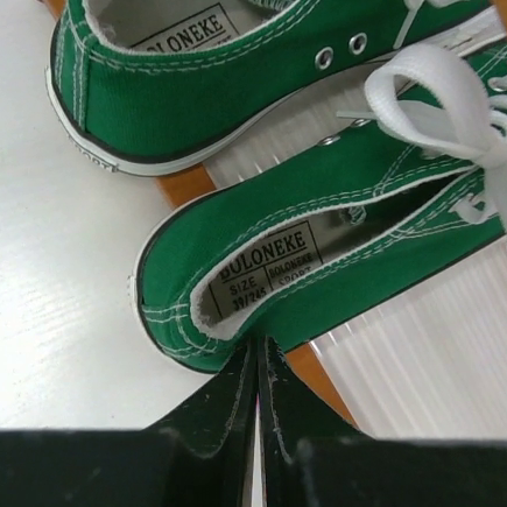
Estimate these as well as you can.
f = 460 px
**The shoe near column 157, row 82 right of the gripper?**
no

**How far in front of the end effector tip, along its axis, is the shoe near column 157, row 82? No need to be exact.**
Roughly 4 centimeters ahead of the tips.

